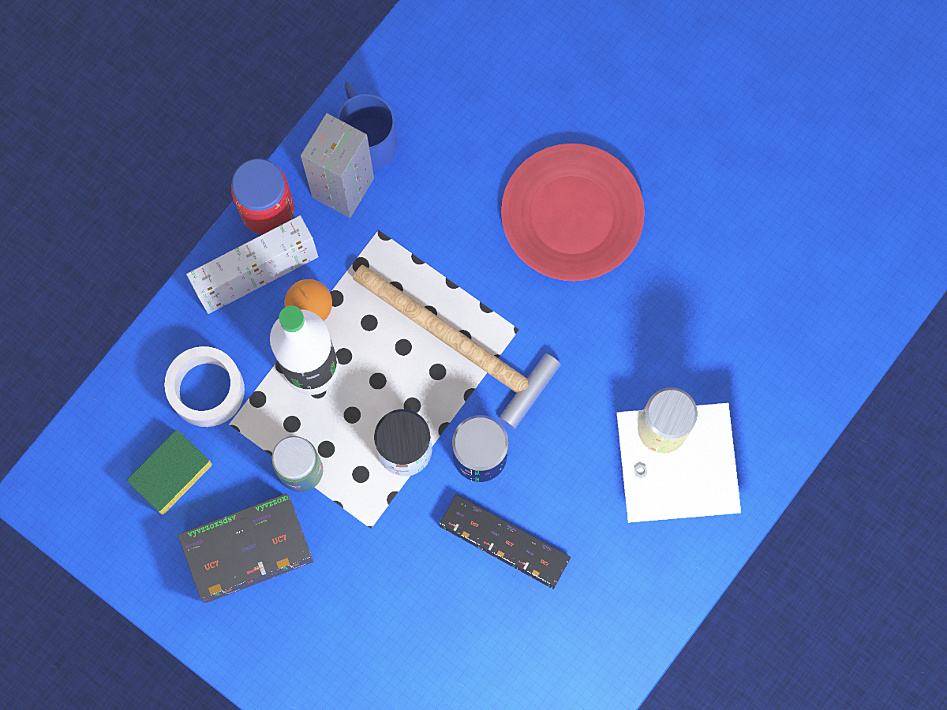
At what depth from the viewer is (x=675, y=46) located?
2746mm

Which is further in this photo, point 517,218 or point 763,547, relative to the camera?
point 763,547

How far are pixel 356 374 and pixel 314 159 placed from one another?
0.316m

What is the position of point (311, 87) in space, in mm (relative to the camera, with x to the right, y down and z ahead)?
(-314, -519, 3710)

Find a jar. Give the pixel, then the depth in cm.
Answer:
(297, 464), 249.7 cm

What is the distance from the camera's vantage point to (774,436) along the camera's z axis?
2.625m

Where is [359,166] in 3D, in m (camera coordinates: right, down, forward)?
(-0.153, -0.254, 2.573)

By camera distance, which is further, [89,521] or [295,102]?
[295,102]

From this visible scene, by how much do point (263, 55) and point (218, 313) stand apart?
46.69 inches

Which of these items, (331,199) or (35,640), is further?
(35,640)

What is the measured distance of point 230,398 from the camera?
258.7cm

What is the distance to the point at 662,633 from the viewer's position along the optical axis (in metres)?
2.568

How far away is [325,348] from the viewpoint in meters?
2.457

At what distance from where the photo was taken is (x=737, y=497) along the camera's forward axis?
2515 mm

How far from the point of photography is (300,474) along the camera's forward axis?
2.494 metres

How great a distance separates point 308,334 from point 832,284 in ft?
2.483

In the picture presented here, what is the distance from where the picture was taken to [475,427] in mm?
2516

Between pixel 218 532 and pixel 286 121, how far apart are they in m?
1.348
